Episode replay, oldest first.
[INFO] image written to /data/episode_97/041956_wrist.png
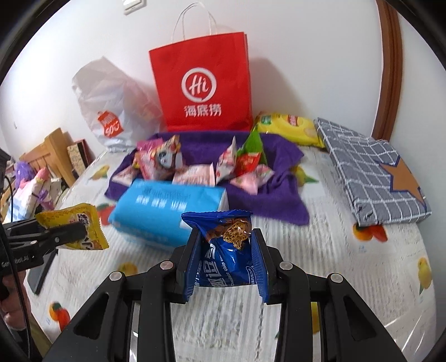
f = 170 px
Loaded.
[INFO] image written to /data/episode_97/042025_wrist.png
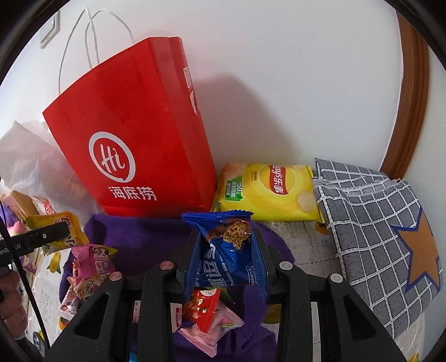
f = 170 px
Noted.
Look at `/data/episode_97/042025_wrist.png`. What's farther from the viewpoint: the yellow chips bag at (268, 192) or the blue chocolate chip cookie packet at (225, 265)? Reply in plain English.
The more distant is the yellow chips bag.
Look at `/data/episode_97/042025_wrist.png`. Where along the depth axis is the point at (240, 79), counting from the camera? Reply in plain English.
I'd say 0.232 meters.
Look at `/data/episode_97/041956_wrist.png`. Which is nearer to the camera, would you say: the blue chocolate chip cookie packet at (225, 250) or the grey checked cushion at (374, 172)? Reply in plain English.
The closer one is the blue chocolate chip cookie packet.
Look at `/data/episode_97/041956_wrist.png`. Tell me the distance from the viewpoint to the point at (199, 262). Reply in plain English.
It's 0.106 meters away.
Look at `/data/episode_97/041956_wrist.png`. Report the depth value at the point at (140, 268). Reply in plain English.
I'd estimate 0.199 meters.
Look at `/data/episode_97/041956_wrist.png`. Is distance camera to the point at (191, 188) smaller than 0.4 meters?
Yep
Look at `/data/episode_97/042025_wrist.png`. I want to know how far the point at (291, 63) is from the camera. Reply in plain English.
Around 0.205 meters.
